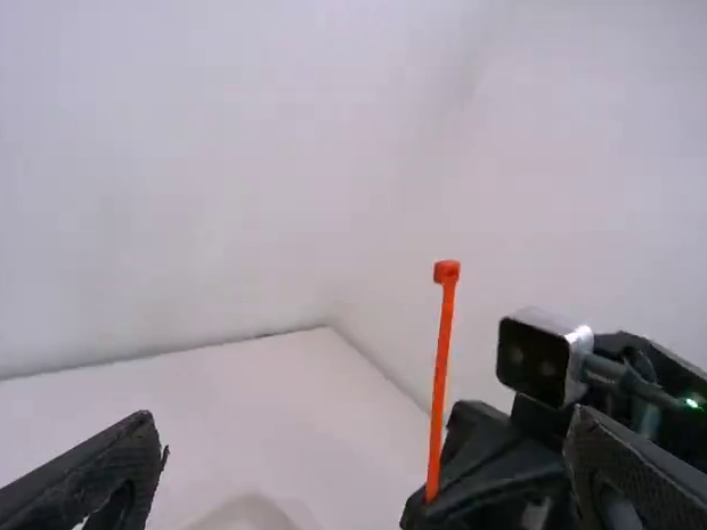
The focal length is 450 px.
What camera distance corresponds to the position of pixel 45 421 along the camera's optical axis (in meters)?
0.491

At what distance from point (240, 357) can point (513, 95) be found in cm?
76.9

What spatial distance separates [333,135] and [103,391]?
0.498 m

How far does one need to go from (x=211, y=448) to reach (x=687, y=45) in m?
1.046

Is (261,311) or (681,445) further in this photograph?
(261,311)

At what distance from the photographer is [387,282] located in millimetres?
1060

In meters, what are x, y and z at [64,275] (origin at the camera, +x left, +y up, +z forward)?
(0.330, -0.012, 0.510)

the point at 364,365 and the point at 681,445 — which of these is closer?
the point at 681,445

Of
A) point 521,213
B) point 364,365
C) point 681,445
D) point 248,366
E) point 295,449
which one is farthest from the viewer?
point 364,365

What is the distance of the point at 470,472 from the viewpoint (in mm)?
199

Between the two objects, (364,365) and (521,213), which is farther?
(364,365)

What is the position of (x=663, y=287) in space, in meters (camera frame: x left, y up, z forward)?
(-0.571, -0.042, 0.802)

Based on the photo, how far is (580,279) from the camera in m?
0.867

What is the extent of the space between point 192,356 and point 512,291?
0.637 metres

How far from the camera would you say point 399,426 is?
89.3cm

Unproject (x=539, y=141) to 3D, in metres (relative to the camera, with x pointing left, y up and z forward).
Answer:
(-0.385, 0.254, 0.911)

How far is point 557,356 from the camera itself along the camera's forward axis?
8.41 inches

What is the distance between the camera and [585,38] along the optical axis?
877 millimetres

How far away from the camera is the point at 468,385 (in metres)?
0.963

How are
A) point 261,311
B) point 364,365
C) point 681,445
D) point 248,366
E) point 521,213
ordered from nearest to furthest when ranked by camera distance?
1. point 681,445
2. point 248,366
3. point 261,311
4. point 521,213
5. point 364,365

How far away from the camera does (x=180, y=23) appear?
451mm

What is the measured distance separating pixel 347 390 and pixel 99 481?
0.860 metres

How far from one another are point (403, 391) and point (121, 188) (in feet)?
2.473
